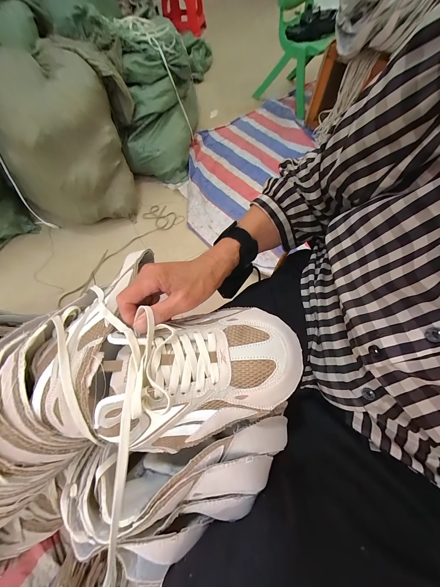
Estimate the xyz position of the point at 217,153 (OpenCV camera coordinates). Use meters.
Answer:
(-0.015, -0.700, 1.104)

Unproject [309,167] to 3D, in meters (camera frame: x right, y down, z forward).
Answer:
(0.111, -0.155, 0.273)

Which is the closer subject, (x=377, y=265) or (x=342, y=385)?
(x=377, y=265)

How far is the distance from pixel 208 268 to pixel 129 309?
95 millimetres

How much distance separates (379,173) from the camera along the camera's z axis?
0.192 metres

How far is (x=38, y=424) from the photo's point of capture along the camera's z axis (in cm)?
21.2

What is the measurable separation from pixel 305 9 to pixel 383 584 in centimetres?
181.4

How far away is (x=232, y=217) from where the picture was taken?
0.940m

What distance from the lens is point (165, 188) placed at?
1037 millimetres

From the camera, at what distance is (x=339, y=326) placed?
0.840ft

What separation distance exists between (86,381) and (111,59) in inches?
48.93

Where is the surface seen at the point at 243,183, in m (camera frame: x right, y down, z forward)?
(0.110, -0.514, 1.031)

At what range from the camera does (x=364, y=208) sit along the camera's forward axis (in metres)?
0.208

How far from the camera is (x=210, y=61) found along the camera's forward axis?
4.443 feet

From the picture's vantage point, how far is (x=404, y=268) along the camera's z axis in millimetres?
170

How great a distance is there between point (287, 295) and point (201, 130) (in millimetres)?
1176

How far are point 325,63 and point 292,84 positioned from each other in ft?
1.480

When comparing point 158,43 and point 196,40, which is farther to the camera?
point 196,40

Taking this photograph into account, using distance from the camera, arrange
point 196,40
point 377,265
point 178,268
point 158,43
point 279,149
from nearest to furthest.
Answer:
point 377,265 < point 178,268 < point 158,43 < point 279,149 < point 196,40

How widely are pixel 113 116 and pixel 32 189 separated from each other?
1.385 feet

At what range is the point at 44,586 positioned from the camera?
1.615ft

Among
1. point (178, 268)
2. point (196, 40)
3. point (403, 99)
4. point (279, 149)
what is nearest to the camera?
point (403, 99)

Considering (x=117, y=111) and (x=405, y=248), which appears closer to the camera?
(x=405, y=248)
